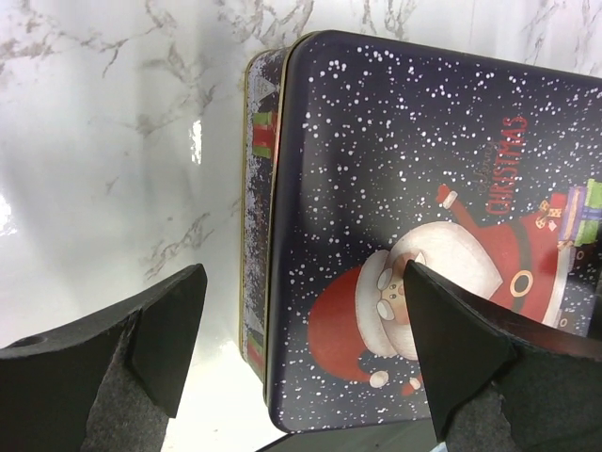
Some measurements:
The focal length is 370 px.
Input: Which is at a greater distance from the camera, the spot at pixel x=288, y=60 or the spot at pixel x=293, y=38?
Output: spot at pixel x=293, y=38
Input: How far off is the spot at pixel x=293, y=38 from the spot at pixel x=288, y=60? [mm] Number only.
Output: 60
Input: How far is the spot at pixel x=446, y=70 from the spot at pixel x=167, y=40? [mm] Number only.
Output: 109
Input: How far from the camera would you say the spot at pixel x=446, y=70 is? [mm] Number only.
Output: 133
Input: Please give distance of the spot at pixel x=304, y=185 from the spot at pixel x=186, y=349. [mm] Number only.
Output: 70
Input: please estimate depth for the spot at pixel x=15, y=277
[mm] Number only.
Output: 142
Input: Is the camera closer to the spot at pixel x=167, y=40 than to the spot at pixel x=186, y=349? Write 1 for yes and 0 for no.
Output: 0
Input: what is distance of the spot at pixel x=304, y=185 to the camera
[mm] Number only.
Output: 129
